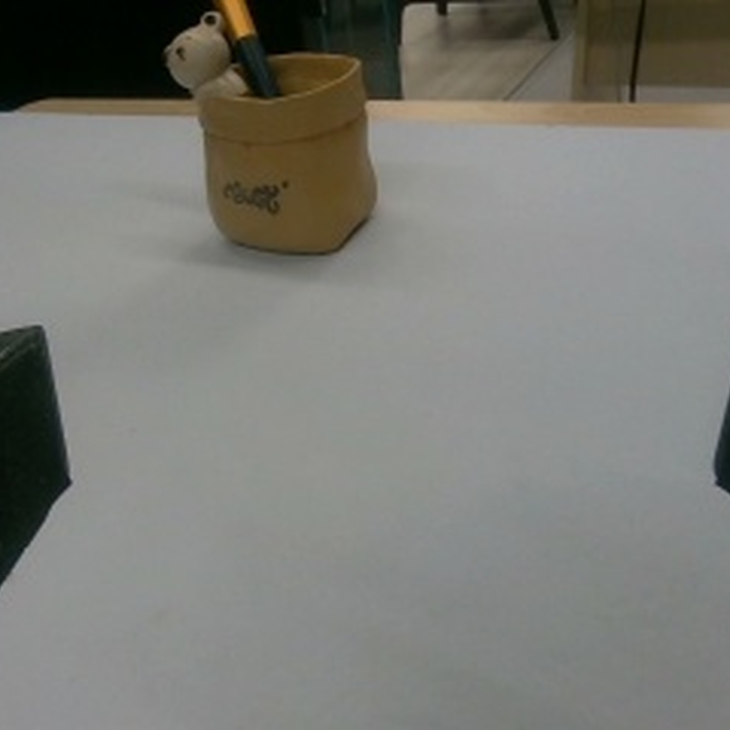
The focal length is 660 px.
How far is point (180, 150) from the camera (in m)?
0.479
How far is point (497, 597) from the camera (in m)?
0.165
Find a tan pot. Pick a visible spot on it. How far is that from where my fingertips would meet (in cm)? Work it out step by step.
Where the fingertips would meet: at (395, 403), depth ≈ 11.2 cm
Tan pot: at (287, 156), depth ≈ 29.5 cm
Forward = object depth - fingertip depth = 29.5 - 11.2 = 18.3 cm
Right of the fingertips ≈ -3.3 cm
Down from the fingertips ≈ -9.9 cm
Straight-line distance = √(forward² + right² + down²) = √(18.3² + (-3.3)² + (-9.9)²) = 21.1 cm
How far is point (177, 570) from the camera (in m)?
0.190
